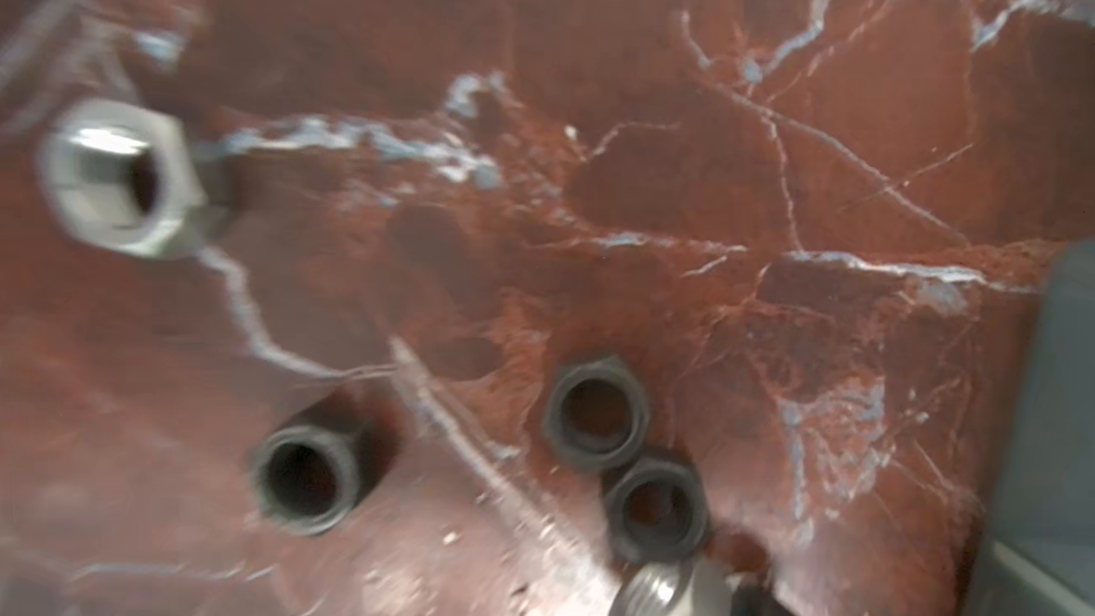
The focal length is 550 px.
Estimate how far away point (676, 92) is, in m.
0.109
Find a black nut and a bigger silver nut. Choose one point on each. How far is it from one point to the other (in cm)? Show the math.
Black nut: at (599, 405), depth: about 11.8 cm
Bigger silver nut: at (134, 193), depth: about 10.6 cm
Offset in the image plane: about 9.7 cm
Depth offset = 11.8 - 10.6 = 1.2 cm
Total distance = sqrt(offset in the image plane^2 + depth offset^2) = sqrt(9.7^2 + 1.2^2) = 9.8 cm
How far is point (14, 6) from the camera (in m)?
0.101
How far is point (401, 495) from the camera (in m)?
0.120
